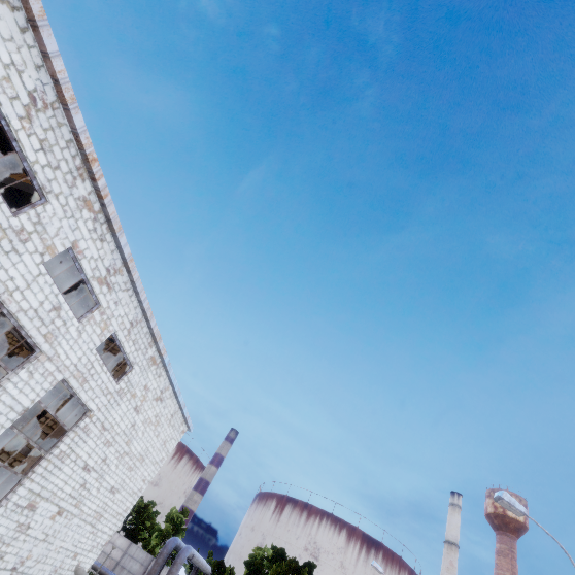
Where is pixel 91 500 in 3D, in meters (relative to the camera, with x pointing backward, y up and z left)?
(-16.34, -10.88, 10.01)

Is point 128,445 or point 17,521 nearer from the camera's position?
point 17,521

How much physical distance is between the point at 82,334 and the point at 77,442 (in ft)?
17.7

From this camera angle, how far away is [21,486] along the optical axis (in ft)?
40.0

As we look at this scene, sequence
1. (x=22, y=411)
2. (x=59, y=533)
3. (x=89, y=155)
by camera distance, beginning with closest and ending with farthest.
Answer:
(x=89, y=155) → (x=22, y=411) → (x=59, y=533)

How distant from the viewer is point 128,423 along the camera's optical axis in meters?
17.1

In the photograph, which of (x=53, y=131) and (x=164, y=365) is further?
(x=164, y=365)

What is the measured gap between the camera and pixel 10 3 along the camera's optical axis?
25.9 feet

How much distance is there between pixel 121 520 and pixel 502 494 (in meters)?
21.0

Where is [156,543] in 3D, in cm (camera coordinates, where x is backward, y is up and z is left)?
(-3497, -2821, 1445)

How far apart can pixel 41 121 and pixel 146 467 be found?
19689 millimetres

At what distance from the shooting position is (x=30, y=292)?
10288 mm

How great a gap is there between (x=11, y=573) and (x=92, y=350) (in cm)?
979

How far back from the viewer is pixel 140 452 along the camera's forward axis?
19240 millimetres

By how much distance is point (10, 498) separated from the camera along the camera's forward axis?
39.1 feet

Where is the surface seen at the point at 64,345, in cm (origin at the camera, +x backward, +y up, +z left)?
(-1203, -217, 818)

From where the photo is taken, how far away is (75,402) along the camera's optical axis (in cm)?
1446

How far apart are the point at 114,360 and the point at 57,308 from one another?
272 inches

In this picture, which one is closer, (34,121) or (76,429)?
(34,121)

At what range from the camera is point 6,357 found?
671 inches

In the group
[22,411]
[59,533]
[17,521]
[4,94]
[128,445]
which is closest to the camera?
[4,94]

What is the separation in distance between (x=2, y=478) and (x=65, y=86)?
582 inches

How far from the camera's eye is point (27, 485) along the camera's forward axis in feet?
40.8
